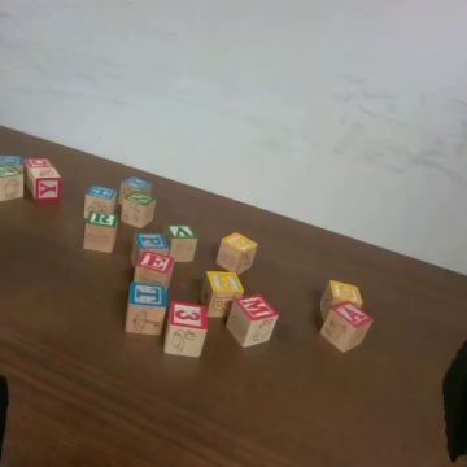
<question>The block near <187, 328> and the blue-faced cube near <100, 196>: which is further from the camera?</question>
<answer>I'd go with the blue-faced cube.</answer>
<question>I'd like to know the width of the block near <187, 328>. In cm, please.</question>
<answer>Around 2.9 centimeters across.</answer>
